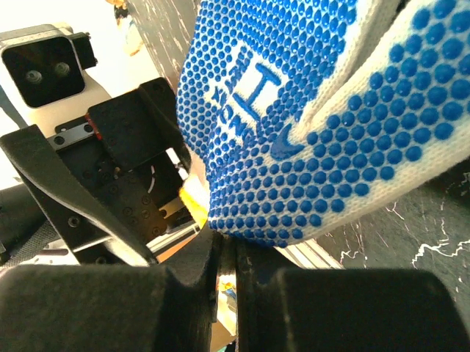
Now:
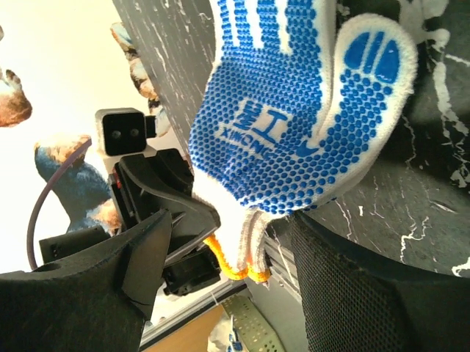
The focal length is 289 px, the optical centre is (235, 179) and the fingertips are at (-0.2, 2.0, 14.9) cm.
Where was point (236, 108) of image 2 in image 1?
[228, 57]
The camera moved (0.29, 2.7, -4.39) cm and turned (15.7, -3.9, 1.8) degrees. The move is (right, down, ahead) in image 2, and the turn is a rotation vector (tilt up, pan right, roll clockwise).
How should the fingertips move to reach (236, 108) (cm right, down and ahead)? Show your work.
In image 1: (228, 57)
Lens distortion: small
Without the rotation = (228, 57) rotated by (-15.7, 3.9, -1.8) degrees = (245, 143)
Parallax in y = 143 - 108 = 35 px
Pixels from centre = 143 - 179 = -36 px
Depth = (focal length * move down - pixels from centre * move ahead) / parallax = (289 * 2.7 - (-36) * (-4.39)) / 35 = (780.3 - 158.04) / 35 = 622.26 / 35 = 17.8 cm
Right of the camera = (x - centre x) * depth / focal length = (236 - 235) * 17.8 / 289 = 0.1 cm
Down from the camera = (y - centre y) * depth / focal length = (108 - 179) * 17.8 / 289 = -4.4 cm
From the fingertips = (right, down, depth) - fingertips = (0.1, -4.4, 17.8) - (-0.2, 2.0, 14.9) = (0.3, -6.4, 2.9) cm
Is that point where the fingertips would close? no
